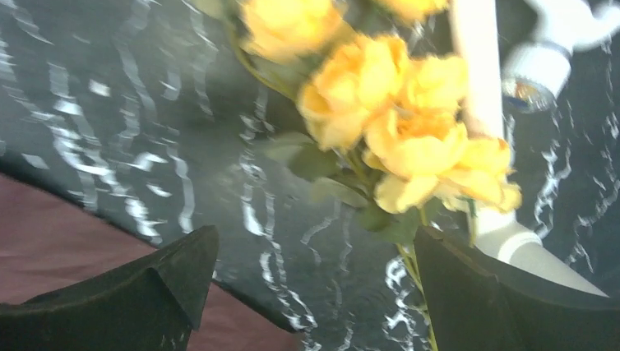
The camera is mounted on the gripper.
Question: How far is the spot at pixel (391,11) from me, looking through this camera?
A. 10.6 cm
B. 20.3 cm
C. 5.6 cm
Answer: B

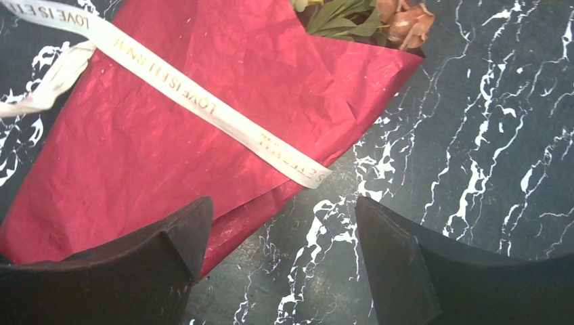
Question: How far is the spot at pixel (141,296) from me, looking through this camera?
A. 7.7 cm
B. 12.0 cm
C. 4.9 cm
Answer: A

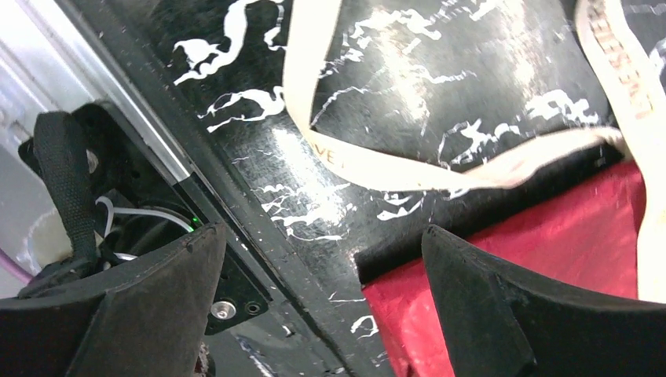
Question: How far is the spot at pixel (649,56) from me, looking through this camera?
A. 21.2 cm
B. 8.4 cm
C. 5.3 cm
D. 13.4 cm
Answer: A

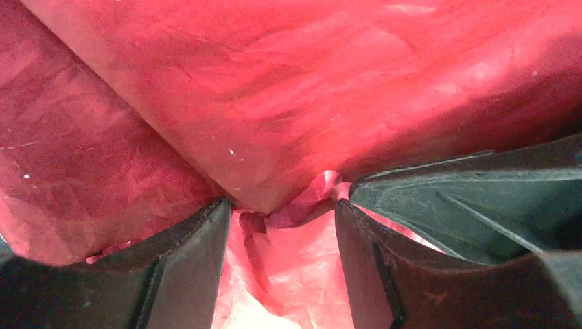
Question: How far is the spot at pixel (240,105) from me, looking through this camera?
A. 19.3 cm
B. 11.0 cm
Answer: B

